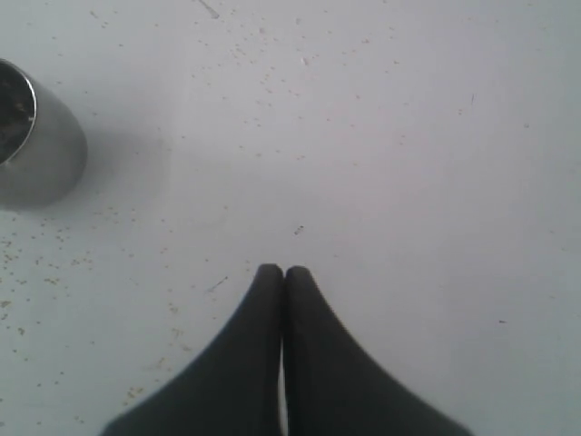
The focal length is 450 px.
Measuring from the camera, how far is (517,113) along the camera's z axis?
1.146ft

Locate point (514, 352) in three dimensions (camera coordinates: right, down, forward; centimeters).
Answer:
(14.8, 10.0, 29.6)

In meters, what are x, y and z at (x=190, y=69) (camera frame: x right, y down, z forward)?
(-0.077, -0.101, 0.347)

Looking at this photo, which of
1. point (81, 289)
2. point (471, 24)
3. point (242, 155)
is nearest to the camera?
point (81, 289)

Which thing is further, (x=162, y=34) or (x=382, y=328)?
(x=162, y=34)

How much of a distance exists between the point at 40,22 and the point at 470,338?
39.4cm

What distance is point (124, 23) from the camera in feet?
1.170

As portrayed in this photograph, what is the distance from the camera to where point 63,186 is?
300 millimetres

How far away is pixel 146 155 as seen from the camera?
325 millimetres

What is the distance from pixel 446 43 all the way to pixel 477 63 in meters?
0.029

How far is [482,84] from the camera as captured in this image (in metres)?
0.356

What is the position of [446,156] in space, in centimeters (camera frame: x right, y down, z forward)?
(11.7, -3.2, 33.6)

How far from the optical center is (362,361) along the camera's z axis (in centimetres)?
7.5

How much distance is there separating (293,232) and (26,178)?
16.7 cm

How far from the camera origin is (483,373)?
29.2cm

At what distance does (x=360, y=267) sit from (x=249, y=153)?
4.51 inches

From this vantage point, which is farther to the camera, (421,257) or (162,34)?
(162,34)

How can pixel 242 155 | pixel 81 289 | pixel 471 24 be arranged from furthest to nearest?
pixel 471 24 > pixel 242 155 > pixel 81 289

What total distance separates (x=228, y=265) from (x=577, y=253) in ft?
0.804

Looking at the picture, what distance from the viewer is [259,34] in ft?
1.179

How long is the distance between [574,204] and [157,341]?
0.307 meters

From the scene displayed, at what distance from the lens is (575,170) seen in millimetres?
337
